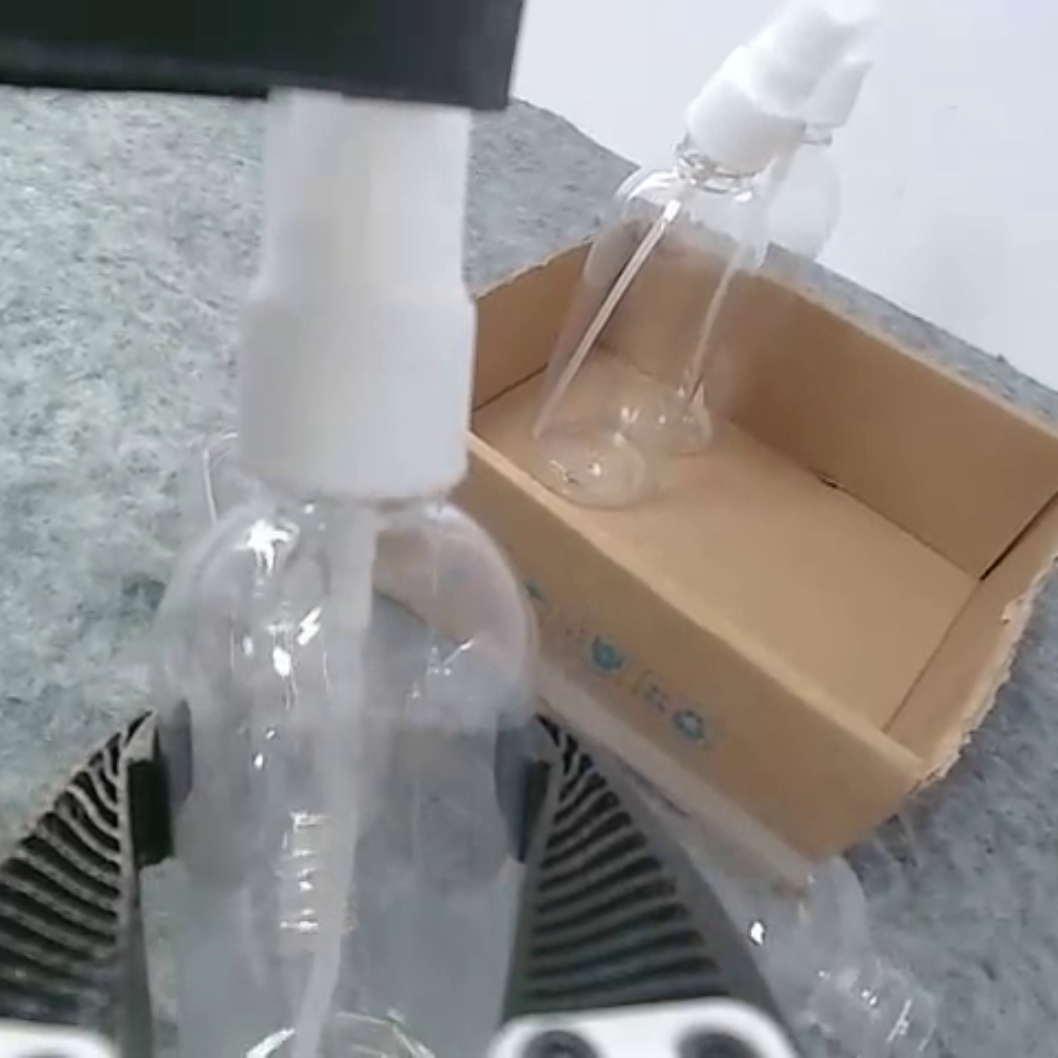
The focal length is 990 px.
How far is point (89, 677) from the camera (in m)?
0.229
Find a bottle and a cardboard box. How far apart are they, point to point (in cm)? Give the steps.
Bottle: pixel (622, 408), depth ≈ 30.8 cm
Cardboard box: pixel (783, 633), depth ≈ 28.4 cm
Gap across the image ≈ 7.8 cm
Depth gap = 30.8 - 28.4 = 2.4 cm
Straight-line distance = sqrt(gap across the image^2 + depth gap^2) = sqrt(7.8^2 + 2.4^2) = 8.2 cm
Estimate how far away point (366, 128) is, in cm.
9.1
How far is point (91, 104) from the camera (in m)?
0.422
